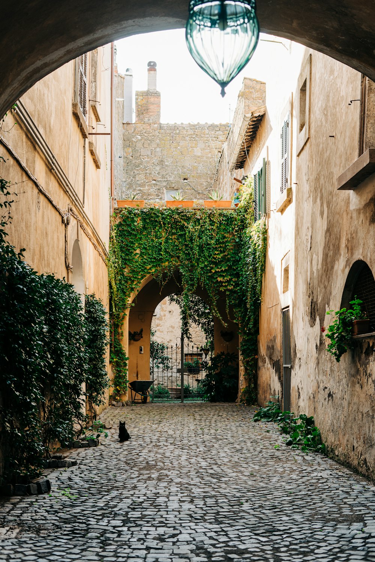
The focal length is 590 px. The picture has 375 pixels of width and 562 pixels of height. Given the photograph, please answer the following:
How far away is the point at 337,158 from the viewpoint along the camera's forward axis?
24.2 ft

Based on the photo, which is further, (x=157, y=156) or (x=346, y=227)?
(x=157, y=156)

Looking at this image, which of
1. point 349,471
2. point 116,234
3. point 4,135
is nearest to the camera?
point 4,135

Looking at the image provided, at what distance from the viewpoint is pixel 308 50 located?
9.52 m

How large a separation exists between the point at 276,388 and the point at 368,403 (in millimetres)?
6375

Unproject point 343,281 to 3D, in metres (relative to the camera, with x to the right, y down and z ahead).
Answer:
(1.85, 0.00, 7.00)

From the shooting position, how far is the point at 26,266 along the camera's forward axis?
5.28 m

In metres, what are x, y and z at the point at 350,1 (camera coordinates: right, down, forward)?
(1.13, -1.94, 4.11)

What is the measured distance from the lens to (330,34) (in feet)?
14.9

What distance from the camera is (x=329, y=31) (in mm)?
4500

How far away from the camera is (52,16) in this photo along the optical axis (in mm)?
4145

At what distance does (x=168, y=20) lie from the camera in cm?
466

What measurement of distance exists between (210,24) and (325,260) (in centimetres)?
528

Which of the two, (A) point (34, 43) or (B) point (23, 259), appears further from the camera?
(B) point (23, 259)

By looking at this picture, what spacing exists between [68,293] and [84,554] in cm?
407

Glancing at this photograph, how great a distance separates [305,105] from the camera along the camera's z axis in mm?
10242

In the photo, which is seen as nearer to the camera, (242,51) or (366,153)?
(242,51)

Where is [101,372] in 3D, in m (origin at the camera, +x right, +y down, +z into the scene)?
(-1.48, 1.58, 10.21)

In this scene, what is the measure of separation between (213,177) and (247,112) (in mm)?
9521

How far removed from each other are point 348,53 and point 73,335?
15.2 feet

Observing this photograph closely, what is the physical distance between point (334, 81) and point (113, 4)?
4.18 m

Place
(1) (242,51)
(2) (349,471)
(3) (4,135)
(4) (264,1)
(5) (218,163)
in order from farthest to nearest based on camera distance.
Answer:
(5) (218,163), (2) (349,471), (3) (4,135), (4) (264,1), (1) (242,51)

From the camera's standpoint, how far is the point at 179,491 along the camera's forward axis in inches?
216
